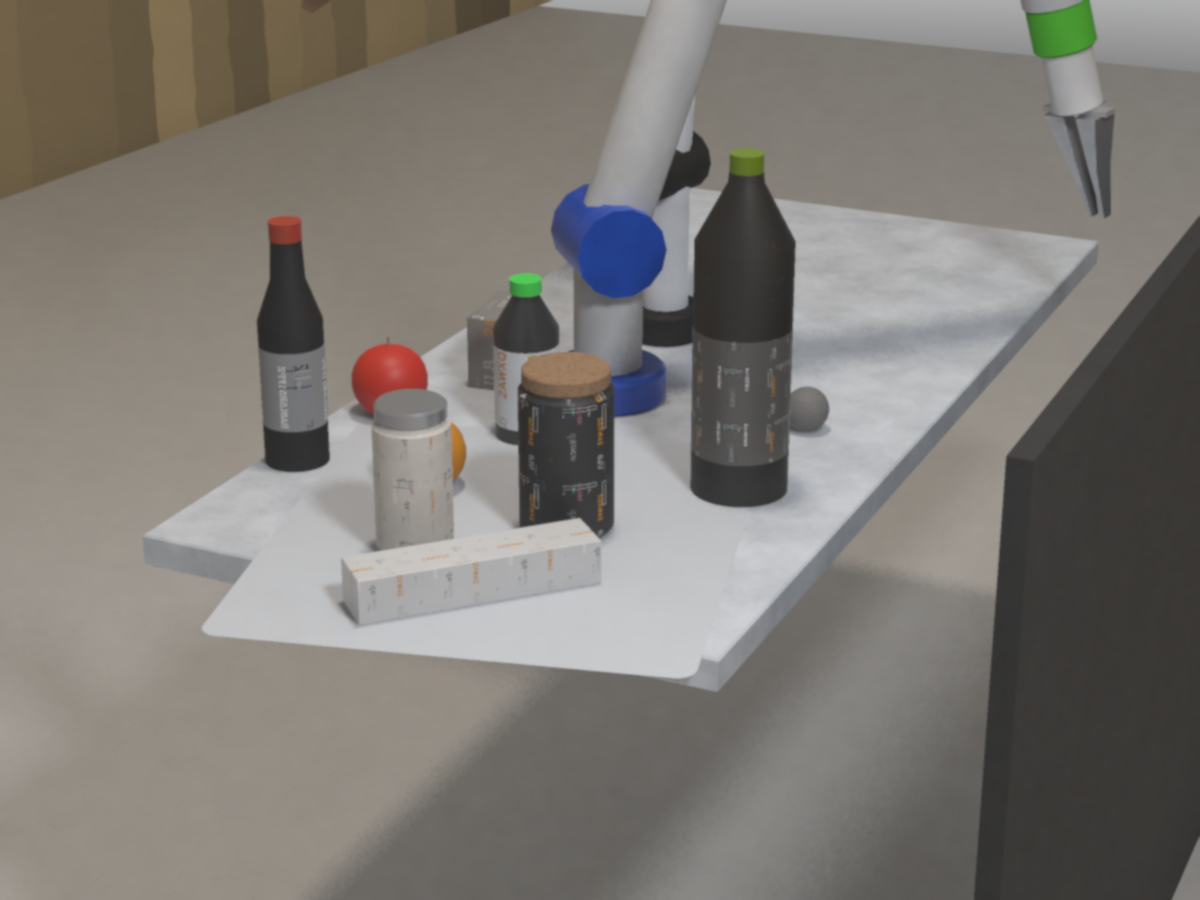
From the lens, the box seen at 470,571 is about 1.87 meters away.
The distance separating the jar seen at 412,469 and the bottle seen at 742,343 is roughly 0.31 meters.
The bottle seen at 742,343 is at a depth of 2.00 meters.
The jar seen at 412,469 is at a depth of 1.92 meters.
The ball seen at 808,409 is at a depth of 2.20 meters.
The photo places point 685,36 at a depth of 2.16 meters.
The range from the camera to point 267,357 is 2.10 meters.
